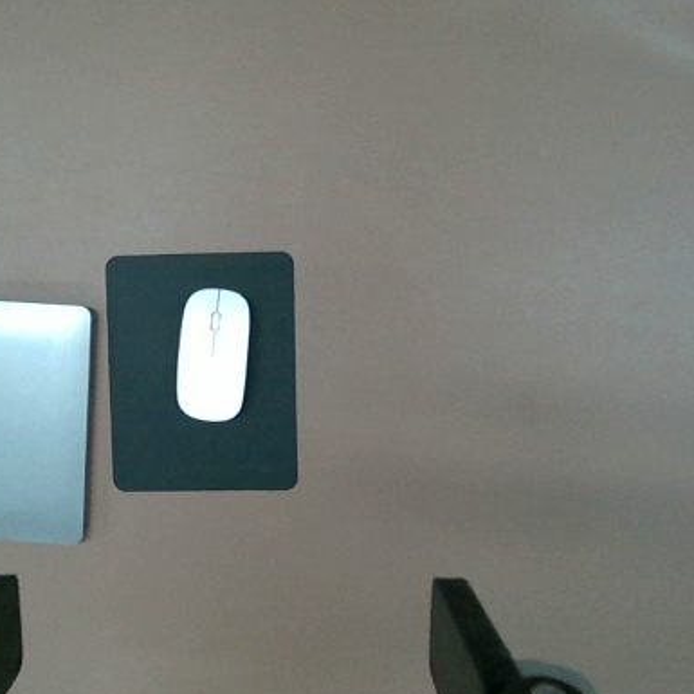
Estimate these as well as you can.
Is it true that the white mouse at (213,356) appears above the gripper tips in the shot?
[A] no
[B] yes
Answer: B
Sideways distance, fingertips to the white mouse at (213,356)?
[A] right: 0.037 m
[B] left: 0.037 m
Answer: B
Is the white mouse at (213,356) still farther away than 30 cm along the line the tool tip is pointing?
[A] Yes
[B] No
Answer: A
